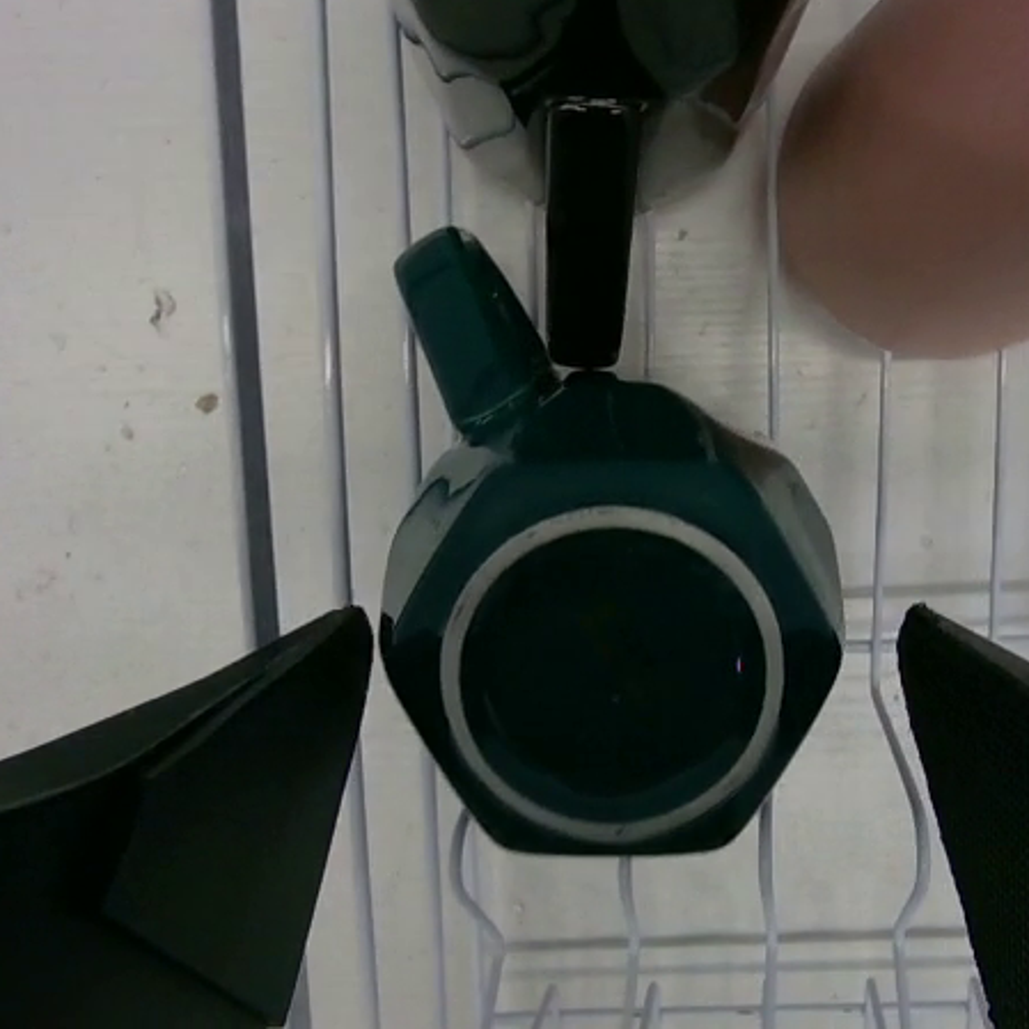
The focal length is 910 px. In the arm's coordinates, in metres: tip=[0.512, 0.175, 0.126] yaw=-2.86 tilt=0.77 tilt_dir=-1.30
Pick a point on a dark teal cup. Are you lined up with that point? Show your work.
Dark teal cup: at (613, 640)
Spot straight below the gripper: (626, 601)
Offset right in the picture ~ -0.002 m
Offset up in the picture ~ 0.002 m
Picture right, in the arm's axes = (cos(yaw), sin(yaw)) = (cos(-2.86), sin(-2.86)) = (-0.961, -0.278)
Picture up, in the arm's axes = (-sin(yaw), cos(yaw)) = (0.278, -0.961)
Move = offset right * picture right + offset up * picture up = -0.002 * (-0.961, -0.278) + 0.002 * (0.278, -0.961) = (0.002, -0.001) m
Goal = tip + move = (0.512, 0.175) + (0.002, -0.001) = (0.514, 0.174) m
Distance to move = sqrt(0.002**2 + (-0.001)**2) = 0.002 m
Lined up (within 0.02 m)? 0.002 < 0.02, so yes
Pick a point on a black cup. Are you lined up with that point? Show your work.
Black cup: at (583, 10)
Spot straight below the gripper: (626, 601)
Offset right in the picture ~ -0.006 m
Offset up in the picture ~ 0.087 m
Picture right, in the arm's axes = (cos(yaw), sin(yaw)) = (cos(-2.86), sin(-2.86)) = (-0.961, -0.278)
Picture up, in the arm's axes = (-sin(yaw), cos(yaw)) = (0.278, -0.961)
Move = offset right * picture right + offset up * picture up = -0.006 * (-0.961, -0.278) + 0.087 * (0.278, -0.961) = (0.030, -0.082) m
Goal = tip + move = (0.512, 0.175) + (0.030, -0.082) = (0.542, 0.093) m
Distance to move = sqrt(0.030**2 + (-0.082)**2) = 0.087 m
Lined up (within 0.02 m)? 0.087 >= 0.02, so no
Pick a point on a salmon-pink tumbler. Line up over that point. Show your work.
Salmon-pink tumbler: at (1018, 124)
Spot straight below the gripper: (626, 601)
Offset right in the picture ~ 0.051 m
Offset up in the picture ~ 0.069 m
Picture right, in the arm's axes = (cos(yaw), sin(yaw)) = (cos(-2.86), sin(-2.86)) = (-0.961, -0.278)
Picture up, in the arm's axes = (-sin(yaw), cos(yaw)) = (0.278, -0.961)
Move = offset right * picture right + offset up * picture up = 0.051 * (-0.961, -0.278) + 0.069 * (0.278, -0.961) = (-0.030, -0.080) m
Goal = tip + move = (0.512, 0.175) + (-0.030, -0.080) = (0.482, 0.095) m
Distance to move = sqrt((-0.030)**2 + (-0.080)**2) = 0.085 m
Lined up already (within 0.02 m)? 0.085 >= 0.02, so no
